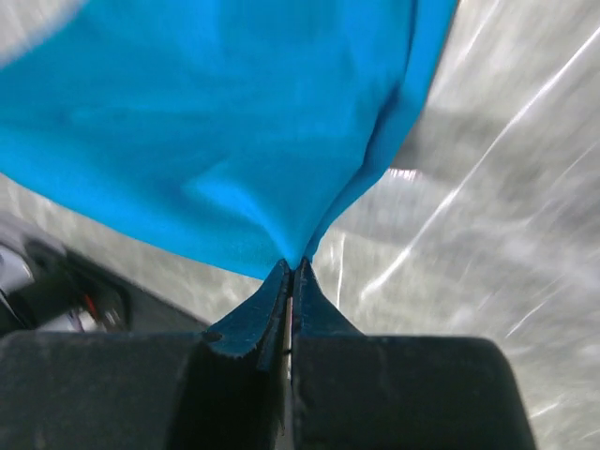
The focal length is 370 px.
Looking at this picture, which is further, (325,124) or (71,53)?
(71,53)

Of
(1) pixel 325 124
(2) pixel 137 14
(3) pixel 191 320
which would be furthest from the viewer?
(3) pixel 191 320

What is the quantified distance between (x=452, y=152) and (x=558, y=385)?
0.502ft

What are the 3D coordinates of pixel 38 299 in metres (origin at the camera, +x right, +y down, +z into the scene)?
(-0.304, 0.087, 0.413)

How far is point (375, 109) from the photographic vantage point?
7.71 inches

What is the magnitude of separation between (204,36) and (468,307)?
229 millimetres

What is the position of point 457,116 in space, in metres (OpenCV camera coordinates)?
(0.078, -0.055, 0.189)

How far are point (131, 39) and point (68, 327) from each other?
38.8 cm

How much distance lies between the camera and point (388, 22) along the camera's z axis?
182 millimetres

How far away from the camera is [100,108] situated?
22.7 centimetres

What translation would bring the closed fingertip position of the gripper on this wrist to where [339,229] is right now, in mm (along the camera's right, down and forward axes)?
(27, -14, 100)

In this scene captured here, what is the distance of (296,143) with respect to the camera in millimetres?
205

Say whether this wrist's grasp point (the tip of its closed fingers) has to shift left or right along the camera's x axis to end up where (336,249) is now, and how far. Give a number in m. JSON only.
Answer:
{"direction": "right", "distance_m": 0.025}

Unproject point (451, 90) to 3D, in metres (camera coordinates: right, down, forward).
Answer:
(0.073, -0.067, 0.186)

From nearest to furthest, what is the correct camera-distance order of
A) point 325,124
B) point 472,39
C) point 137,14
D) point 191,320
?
1. point 472,39
2. point 325,124
3. point 137,14
4. point 191,320

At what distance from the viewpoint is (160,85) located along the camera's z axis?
0.23 m

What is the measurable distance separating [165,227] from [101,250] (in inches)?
11.56

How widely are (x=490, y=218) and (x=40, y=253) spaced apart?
1.746ft

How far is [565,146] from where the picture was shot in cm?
17.2

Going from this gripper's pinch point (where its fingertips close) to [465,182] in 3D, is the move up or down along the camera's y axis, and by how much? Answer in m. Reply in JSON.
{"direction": "up", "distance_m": 0.041}

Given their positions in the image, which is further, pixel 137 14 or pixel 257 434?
pixel 137 14

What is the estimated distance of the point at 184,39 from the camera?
0.736ft

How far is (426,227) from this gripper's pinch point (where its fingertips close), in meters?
0.10

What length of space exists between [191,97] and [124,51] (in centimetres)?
5.7

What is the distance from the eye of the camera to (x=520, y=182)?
0.611ft

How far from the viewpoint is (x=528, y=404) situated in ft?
0.75

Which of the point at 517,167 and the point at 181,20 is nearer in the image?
the point at 517,167
